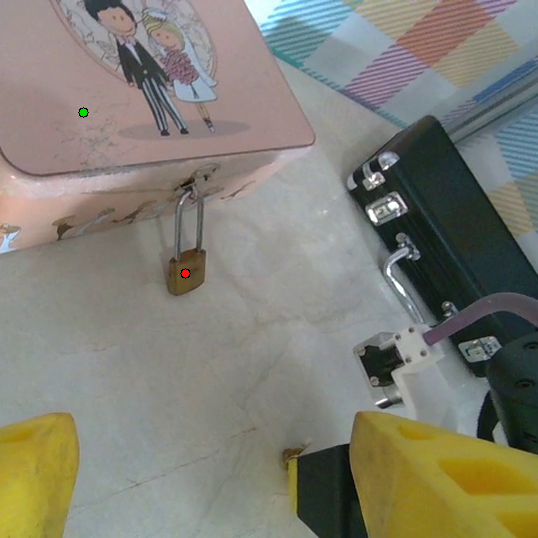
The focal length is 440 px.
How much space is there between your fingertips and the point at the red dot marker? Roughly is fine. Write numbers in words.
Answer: twenty-one centimetres
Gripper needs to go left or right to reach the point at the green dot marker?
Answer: left
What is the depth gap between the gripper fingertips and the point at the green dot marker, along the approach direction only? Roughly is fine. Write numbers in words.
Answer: sixteen centimetres
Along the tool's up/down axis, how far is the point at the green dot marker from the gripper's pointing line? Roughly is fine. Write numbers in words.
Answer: five centimetres up
